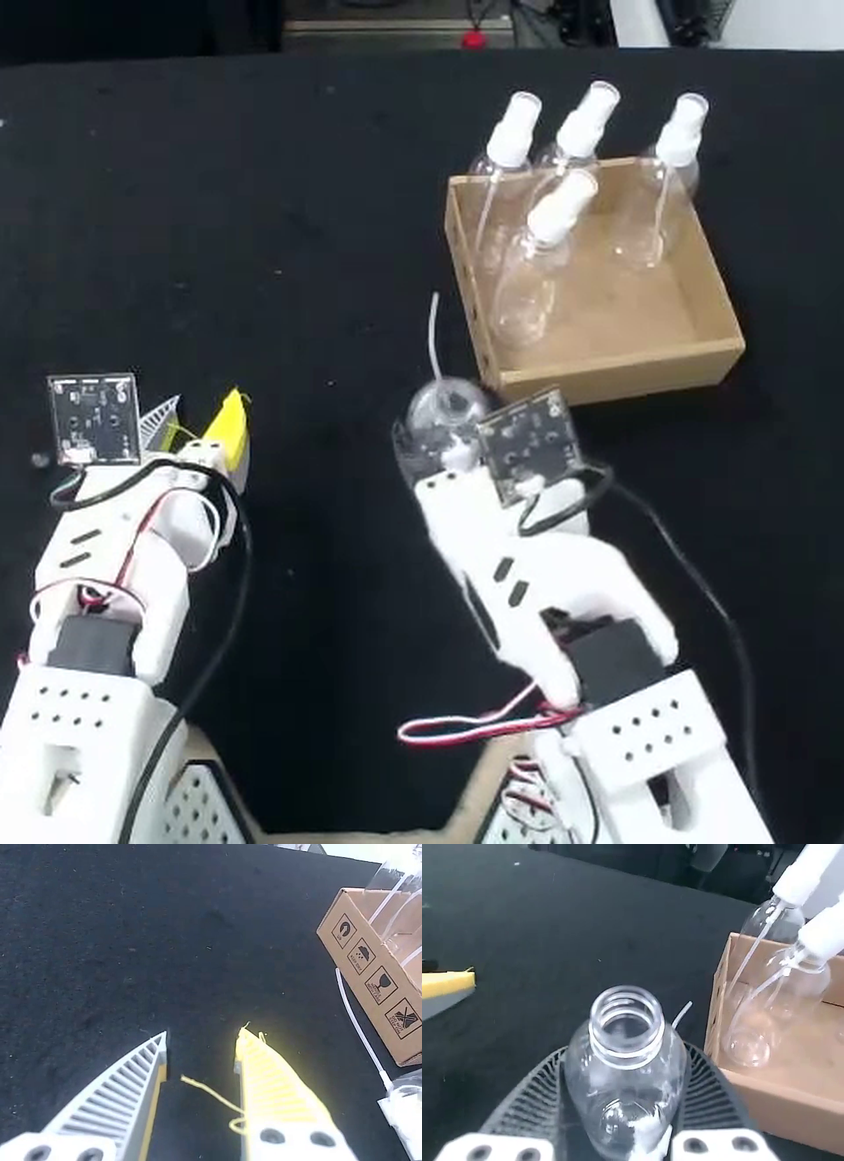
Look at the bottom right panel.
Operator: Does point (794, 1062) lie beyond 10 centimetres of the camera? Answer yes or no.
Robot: Yes
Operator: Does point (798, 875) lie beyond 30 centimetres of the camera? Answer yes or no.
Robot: No
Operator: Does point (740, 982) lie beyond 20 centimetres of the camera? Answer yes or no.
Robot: Yes
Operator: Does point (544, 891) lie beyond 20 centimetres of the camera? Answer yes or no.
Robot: Yes
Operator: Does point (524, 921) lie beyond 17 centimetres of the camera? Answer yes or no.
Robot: Yes
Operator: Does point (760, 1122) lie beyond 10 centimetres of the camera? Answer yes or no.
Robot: Yes
